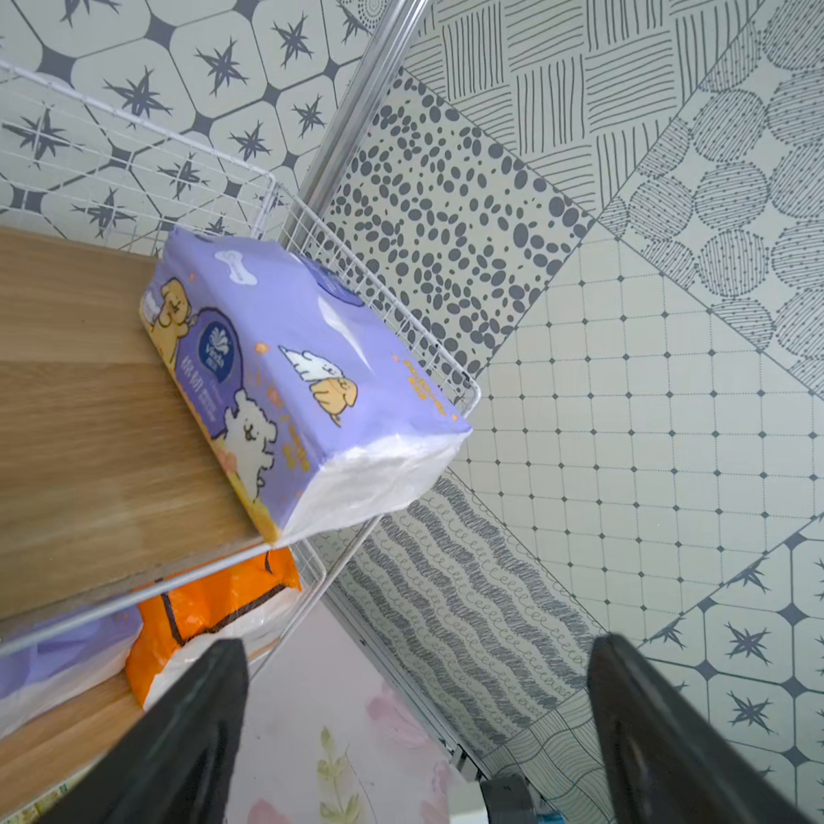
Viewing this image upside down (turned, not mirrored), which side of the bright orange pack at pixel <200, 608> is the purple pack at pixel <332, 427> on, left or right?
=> left
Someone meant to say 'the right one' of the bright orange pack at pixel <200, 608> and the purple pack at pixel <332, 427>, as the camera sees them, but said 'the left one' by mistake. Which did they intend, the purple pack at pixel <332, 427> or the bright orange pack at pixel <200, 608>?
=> the purple pack
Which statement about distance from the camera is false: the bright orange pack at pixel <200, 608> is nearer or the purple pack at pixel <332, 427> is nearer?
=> the bright orange pack is nearer
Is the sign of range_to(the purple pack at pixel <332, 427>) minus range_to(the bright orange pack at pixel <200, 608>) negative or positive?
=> negative
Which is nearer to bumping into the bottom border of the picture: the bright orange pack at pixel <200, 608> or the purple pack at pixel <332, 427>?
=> the bright orange pack
